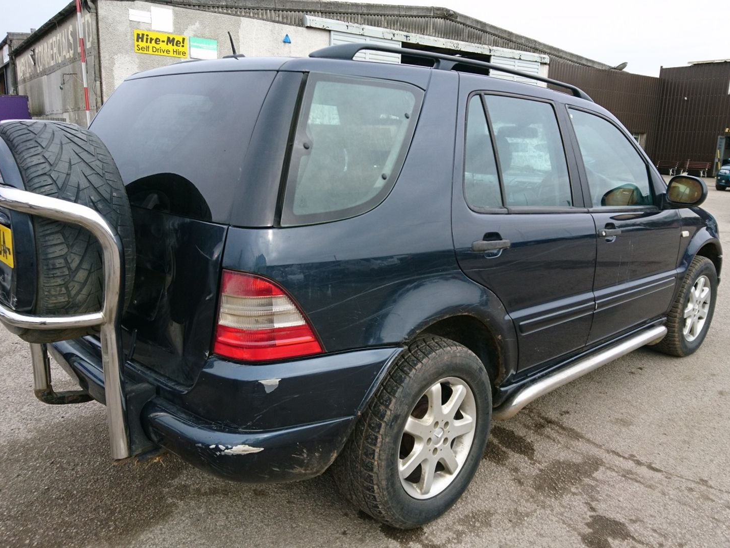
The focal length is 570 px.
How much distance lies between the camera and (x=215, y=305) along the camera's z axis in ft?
6.09

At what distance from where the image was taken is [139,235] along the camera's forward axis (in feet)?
7.04

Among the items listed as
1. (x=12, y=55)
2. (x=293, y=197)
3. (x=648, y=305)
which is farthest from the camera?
(x=12, y=55)

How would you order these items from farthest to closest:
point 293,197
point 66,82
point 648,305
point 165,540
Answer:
point 66,82 > point 648,305 > point 165,540 > point 293,197

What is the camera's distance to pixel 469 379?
2.39 meters

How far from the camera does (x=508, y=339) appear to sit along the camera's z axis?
257 cm

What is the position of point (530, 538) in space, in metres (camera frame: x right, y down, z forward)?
(0.67, 1.07, 2.31)

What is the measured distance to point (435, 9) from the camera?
49.3ft

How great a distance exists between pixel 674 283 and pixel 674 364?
29.7 inches

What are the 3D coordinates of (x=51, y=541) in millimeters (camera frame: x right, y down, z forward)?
(-1201, 1024, 2228)

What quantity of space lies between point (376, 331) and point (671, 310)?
9.75ft

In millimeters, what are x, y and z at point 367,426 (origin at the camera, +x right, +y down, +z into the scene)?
(11, 561, 2102)

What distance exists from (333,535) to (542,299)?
1.41 meters

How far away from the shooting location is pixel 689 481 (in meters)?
2.74

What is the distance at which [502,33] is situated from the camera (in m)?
17.4

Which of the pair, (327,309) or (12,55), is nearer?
(327,309)

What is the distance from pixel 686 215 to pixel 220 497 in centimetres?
346

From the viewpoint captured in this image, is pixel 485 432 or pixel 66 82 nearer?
pixel 485 432

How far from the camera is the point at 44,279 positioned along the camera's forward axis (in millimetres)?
1797

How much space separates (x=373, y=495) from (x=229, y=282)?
966 mm

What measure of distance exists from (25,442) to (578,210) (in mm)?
3048

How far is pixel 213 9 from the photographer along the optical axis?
1157cm

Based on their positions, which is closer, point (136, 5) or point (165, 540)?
point (165, 540)
